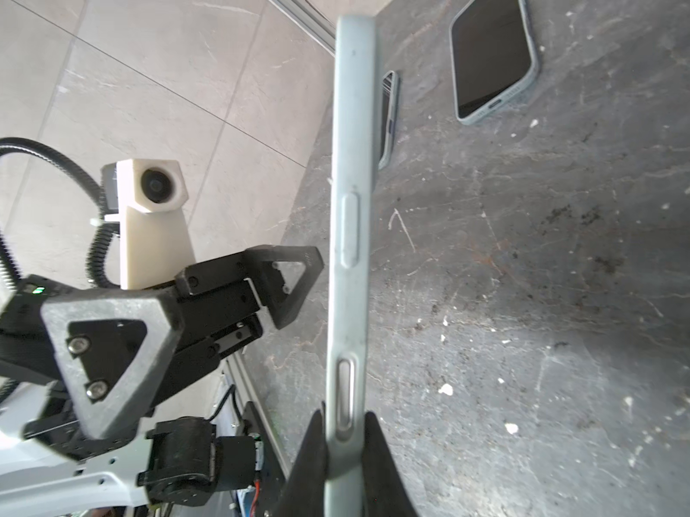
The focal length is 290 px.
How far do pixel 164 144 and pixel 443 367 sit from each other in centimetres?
63.1

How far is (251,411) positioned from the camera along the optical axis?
490 mm

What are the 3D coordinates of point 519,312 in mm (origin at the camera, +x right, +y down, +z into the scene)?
(125, 36, 208)

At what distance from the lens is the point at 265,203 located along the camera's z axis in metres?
0.696

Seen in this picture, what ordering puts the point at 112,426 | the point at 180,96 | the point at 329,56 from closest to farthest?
the point at 112,426, the point at 180,96, the point at 329,56

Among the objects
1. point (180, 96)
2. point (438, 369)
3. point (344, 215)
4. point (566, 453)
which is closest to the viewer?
point (344, 215)

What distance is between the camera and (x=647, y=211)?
16.8 cm

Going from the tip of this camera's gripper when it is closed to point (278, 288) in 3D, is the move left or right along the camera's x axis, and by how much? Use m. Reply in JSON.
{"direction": "left", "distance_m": 0.052}

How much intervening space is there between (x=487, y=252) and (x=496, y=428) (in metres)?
0.122

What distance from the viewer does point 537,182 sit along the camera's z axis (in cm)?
22.4

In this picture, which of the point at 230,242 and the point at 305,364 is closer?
the point at 305,364

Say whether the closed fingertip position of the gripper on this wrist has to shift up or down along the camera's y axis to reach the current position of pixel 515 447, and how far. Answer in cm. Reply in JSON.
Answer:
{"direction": "down", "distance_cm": 6.4}

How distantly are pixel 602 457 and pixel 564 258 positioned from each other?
0.108 metres

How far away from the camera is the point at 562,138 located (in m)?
0.218

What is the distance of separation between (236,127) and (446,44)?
45.9 centimetres

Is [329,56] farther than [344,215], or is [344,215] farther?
[329,56]

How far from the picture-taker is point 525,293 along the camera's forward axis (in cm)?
20.8

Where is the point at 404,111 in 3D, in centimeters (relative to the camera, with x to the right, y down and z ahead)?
(8.1, -18.7, 39.5)

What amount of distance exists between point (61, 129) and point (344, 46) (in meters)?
0.672

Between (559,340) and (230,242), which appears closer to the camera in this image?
(559,340)

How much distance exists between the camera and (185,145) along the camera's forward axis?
0.597 meters

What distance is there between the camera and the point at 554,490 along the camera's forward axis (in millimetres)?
166

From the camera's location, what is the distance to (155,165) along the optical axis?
192mm

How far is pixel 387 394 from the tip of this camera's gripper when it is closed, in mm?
206

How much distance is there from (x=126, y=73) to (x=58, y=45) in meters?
0.092

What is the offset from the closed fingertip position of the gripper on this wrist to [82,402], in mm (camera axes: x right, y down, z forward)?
(-119, 11, 38)

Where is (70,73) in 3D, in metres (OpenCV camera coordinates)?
(-0.470, -0.297, 0.496)
